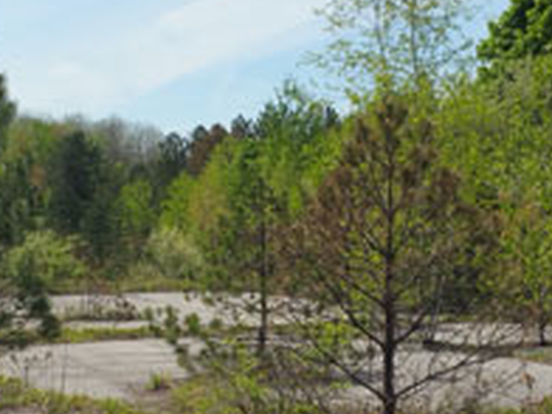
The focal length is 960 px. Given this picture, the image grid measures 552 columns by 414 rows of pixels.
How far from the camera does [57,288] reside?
7655mm

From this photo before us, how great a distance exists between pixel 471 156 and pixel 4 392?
7615mm

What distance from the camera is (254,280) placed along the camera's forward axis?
25.8ft

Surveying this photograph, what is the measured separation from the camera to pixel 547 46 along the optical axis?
2593cm

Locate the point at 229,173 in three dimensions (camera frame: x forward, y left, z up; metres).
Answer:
(37.77, 1.85, 1.28)

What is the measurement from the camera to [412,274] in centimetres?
712

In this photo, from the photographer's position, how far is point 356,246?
7.19 metres

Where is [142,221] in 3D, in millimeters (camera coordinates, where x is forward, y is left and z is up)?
(44170, 6207, -696)

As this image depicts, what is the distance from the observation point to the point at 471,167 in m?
14.5

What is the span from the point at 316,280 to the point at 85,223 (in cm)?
3450

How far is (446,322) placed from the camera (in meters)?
7.23

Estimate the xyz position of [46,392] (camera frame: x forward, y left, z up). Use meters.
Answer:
(10.51, 2.56, -2.08)

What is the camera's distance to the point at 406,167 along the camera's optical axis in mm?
7122

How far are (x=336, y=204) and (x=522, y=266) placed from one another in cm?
156

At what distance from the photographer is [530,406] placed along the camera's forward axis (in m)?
9.36

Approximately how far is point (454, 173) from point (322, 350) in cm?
164
